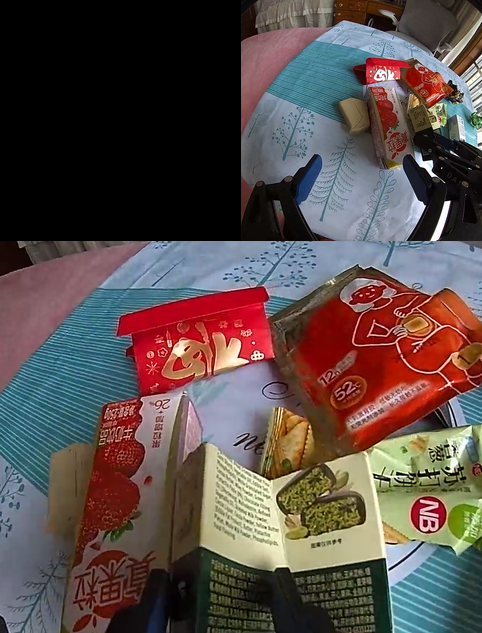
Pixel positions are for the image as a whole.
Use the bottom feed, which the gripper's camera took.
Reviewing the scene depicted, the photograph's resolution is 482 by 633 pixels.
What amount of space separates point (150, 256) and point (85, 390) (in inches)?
9.42

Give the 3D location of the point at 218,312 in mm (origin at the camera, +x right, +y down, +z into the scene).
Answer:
(-12, -70, 183)

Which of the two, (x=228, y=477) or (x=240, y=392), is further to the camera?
(x=240, y=392)

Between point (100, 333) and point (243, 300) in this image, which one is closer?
point (243, 300)

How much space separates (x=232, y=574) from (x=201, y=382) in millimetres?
154

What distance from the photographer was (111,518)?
0.469 feet

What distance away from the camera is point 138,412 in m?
0.17

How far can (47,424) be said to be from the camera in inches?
10.24

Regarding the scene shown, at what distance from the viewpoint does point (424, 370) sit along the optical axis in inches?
5.84

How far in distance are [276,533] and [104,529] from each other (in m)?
0.08

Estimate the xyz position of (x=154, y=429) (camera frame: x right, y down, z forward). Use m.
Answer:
(-0.042, -0.004, 0.165)

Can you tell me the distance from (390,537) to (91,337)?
32.0cm

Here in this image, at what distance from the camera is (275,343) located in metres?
0.23

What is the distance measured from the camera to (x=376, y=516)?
0.12 meters

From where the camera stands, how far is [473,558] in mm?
131

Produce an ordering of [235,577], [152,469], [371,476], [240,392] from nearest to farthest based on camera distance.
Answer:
[235,577] → [371,476] → [152,469] → [240,392]

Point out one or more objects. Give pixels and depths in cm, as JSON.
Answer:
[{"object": "green carton", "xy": [234, 607], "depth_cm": 10.1}]

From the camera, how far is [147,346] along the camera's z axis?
0.21 meters
